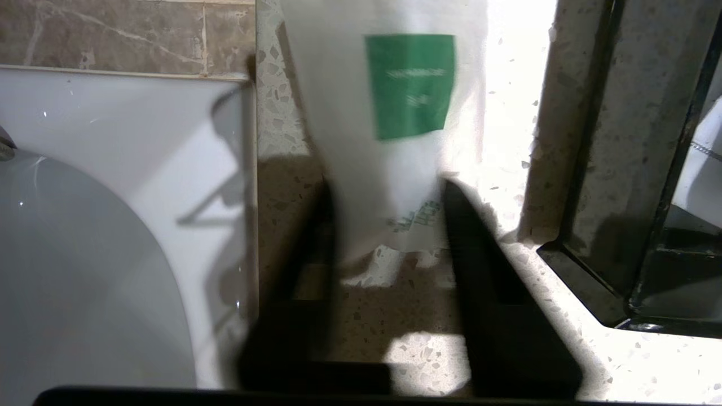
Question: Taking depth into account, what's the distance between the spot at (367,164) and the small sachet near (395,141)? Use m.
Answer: 0.011 m

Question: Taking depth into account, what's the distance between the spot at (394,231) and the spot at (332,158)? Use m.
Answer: 0.031 m

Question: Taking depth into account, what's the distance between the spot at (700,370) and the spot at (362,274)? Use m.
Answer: 0.147 m

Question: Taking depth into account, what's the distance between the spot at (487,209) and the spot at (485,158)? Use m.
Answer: 0.019 m

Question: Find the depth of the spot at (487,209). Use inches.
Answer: 5.3 in

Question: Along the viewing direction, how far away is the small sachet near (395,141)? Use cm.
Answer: 11.3 cm

